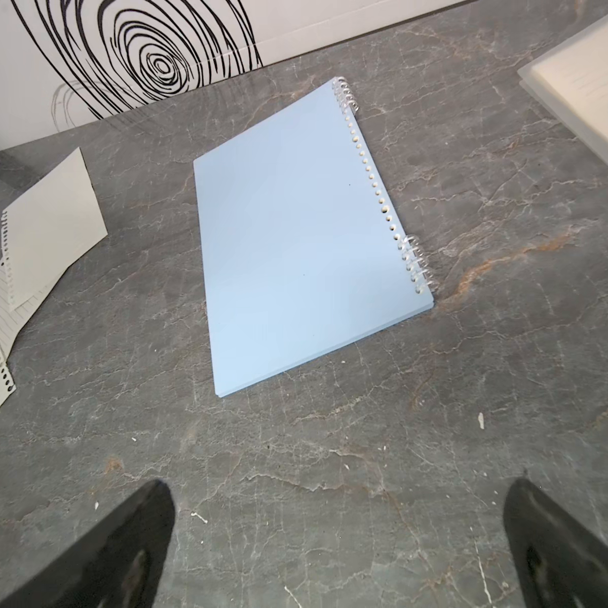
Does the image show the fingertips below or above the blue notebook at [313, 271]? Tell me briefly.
In the image, the fingertips are below the blue notebook at [313, 271].
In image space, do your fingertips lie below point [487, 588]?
No.
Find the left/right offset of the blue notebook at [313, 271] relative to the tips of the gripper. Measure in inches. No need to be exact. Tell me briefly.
Roughly 1 inch left for the blue notebook at [313, 271].
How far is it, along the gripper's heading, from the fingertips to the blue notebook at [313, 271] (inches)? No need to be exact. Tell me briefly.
8 inches.
